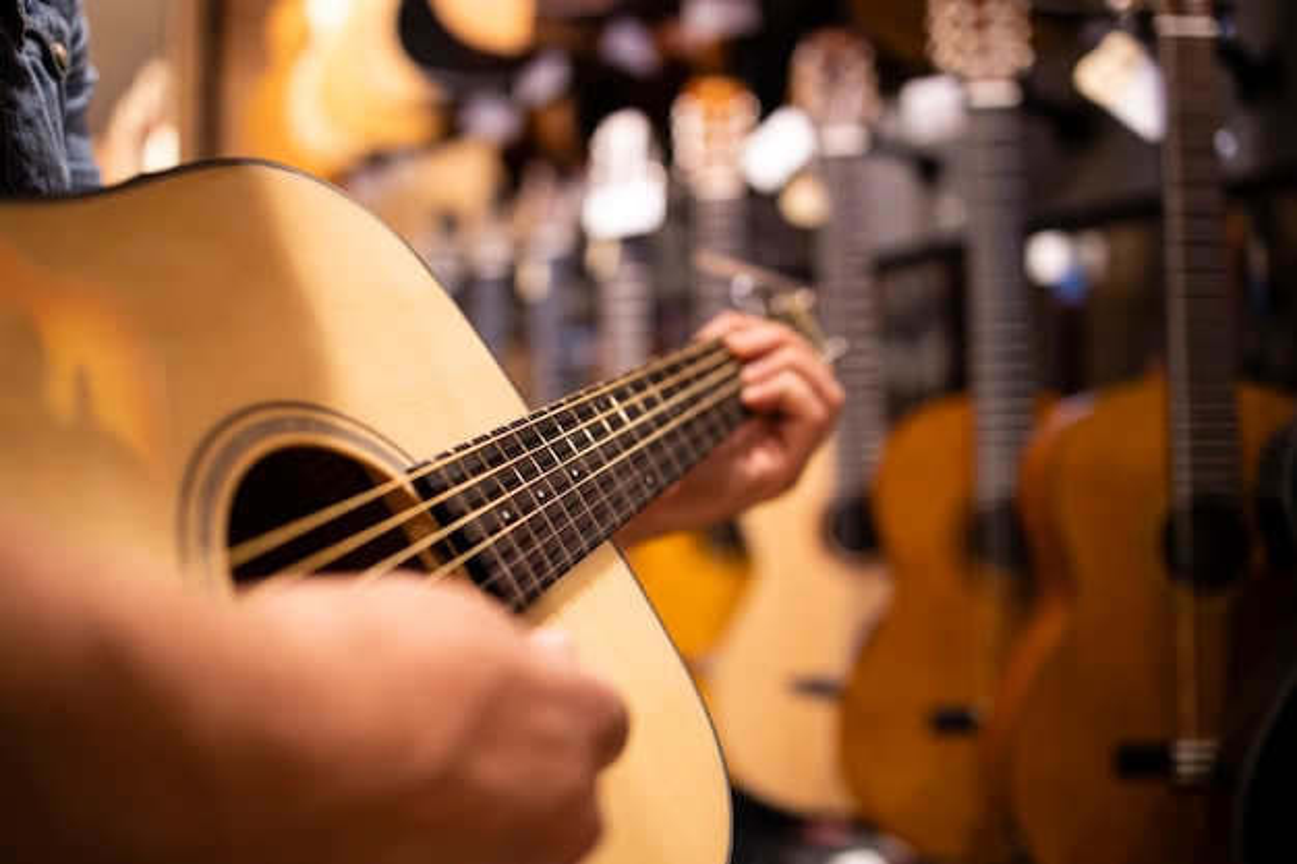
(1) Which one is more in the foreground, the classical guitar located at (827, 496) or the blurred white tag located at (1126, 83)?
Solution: blurred white tag
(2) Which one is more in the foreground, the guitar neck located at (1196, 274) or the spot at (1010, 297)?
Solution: guitar neck located at (1196, 274)
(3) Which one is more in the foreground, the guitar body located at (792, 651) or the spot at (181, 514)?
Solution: spot at (181, 514)
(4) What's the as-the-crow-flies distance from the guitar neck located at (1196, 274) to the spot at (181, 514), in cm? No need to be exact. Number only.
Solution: 107
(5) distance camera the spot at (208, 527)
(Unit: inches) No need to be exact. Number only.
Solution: 31
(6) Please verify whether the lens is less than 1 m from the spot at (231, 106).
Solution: no
